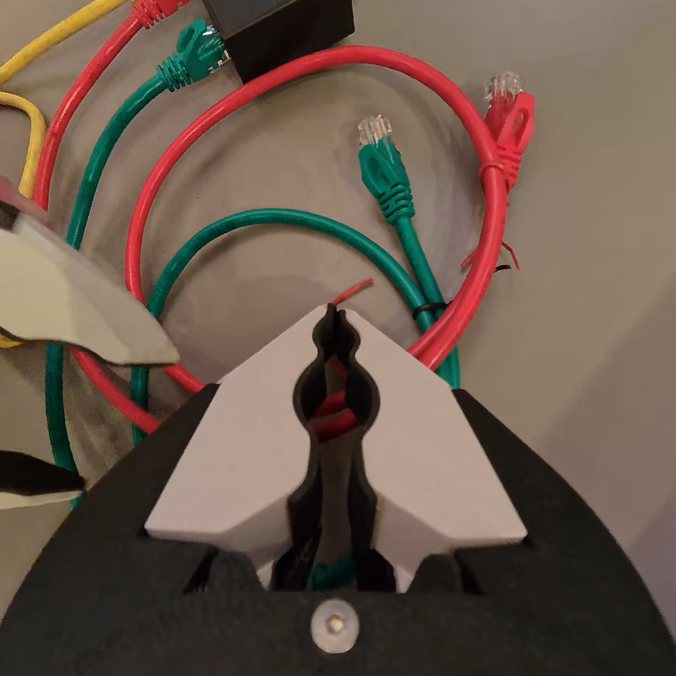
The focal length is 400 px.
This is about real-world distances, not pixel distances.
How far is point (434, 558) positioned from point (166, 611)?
0.04 m

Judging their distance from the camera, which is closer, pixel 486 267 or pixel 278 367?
pixel 278 367

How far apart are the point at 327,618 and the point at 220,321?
0.13 meters

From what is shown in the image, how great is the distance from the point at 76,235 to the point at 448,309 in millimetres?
168

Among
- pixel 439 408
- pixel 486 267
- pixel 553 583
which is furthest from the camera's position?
pixel 486 267

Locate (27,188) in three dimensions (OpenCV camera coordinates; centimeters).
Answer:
(-15.1, -7.2, 19.5)

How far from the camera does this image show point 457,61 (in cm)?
16.6

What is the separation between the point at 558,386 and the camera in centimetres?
13.1

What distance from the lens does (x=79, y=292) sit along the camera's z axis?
0.328 ft

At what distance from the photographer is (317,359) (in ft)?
0.34

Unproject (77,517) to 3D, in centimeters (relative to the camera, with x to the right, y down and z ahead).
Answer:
(-4.3, 3.0, 6.4)

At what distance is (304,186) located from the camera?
17.2cm

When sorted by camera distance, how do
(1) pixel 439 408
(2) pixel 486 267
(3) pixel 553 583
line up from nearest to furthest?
(3) pixel 553 583
(1) pixel 439 408
(2) pixel 486 267

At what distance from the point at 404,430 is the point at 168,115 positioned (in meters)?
0.20

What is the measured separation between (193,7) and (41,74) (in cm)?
9.7

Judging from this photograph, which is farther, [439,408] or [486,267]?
[486,267]

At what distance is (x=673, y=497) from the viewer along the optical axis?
0.12 m

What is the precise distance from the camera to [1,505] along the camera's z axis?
0.372 ft

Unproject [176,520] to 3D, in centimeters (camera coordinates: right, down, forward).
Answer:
(-2.7, 3.0, 6.4)

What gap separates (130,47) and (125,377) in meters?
0.17

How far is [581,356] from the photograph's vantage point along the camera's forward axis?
132 millimetres

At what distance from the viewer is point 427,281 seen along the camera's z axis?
0.14m
